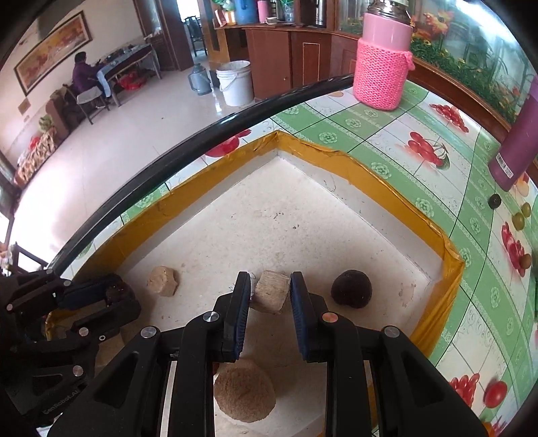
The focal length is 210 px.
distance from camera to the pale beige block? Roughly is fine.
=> Estimated at 4 inches.
